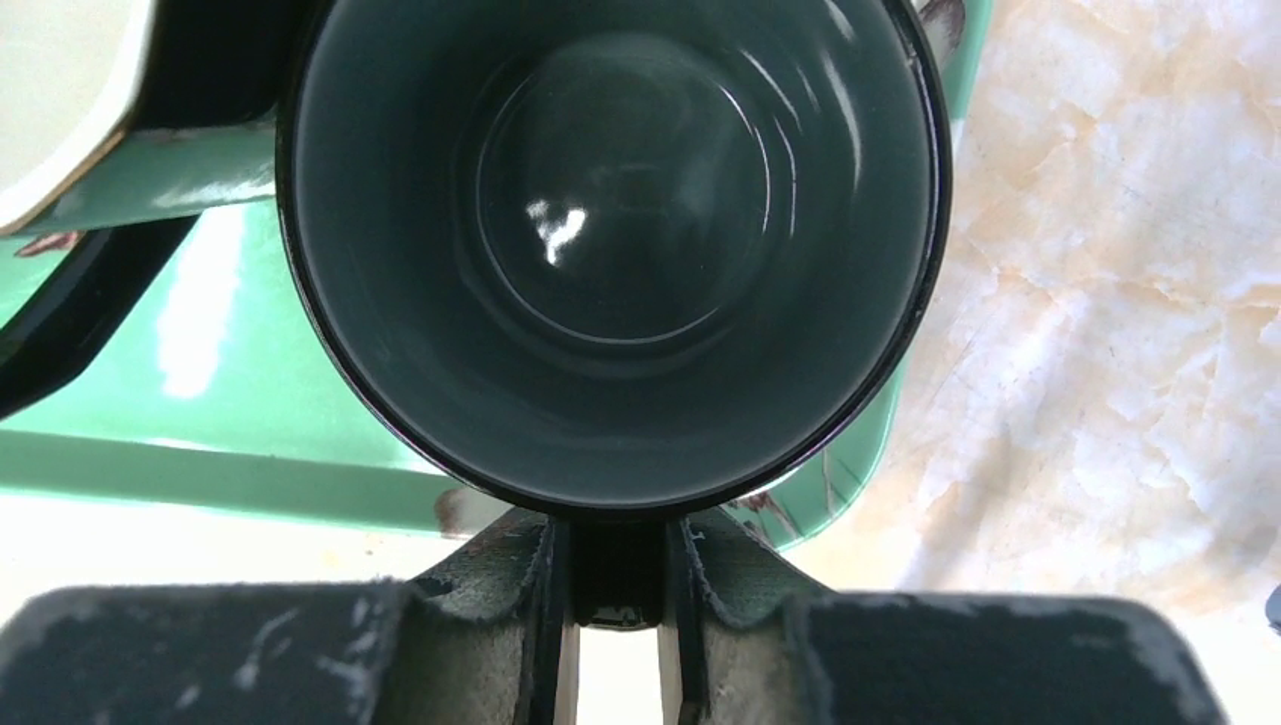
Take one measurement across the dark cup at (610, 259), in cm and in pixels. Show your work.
Actual size ≈ 8.8 cm
Edge pixels: (290, 259), (938, 259)
Apparent size = 938 - 290 = 648 px
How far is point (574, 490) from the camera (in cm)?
9.3
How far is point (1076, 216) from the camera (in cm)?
18.0
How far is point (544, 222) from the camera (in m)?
0.12
